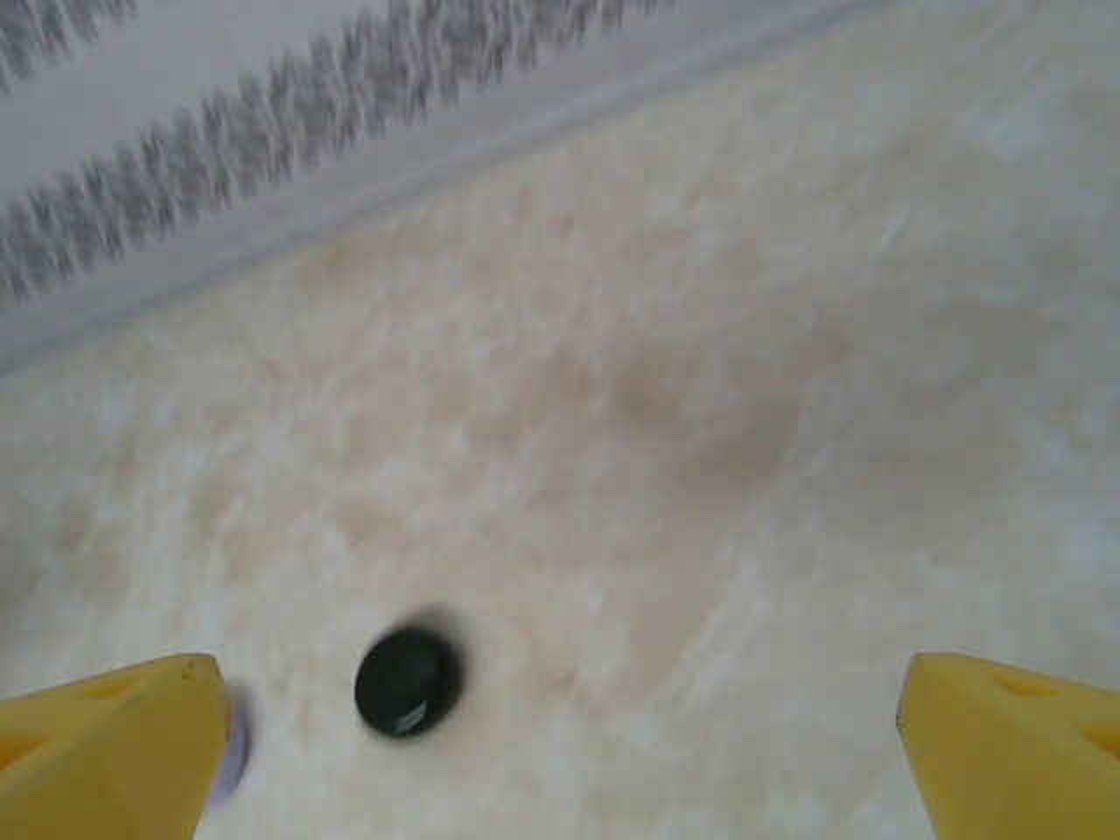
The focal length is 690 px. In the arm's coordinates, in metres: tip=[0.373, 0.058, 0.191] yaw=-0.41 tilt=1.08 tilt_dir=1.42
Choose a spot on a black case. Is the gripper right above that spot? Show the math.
Black case: pixel (406, 679)
Going straight down, the gripper lands at: (786, 791)
Offset right in the image ~ -0.147 m
Offset up in the image ~ 0.047 m
Image right, in the arm's axes = (cos(yaw), sin(yaw)) = (cos(-0.41), sin(-0.41)) = (0.917, -0.399)
Image up, in the arm's axes = (-sin(yaw), cos(yaw)) = (0.399, 0.917)
Move = offset right * image right + offset up * image up = -0.147 * (0.917, -0.399) + 0.047 * (0.399, 0.917) = (-0.116, 0.102) m
Target = tip + move = (0.373, 0.058) + (-0.116, 0.102) = (0.257, 0.160) m
Length of the move = sqrt((-0.116)**2 + 0.102**2) = 0.154 m
Lined up (within 0.02 m)? 0.154 >= 0.02, so no
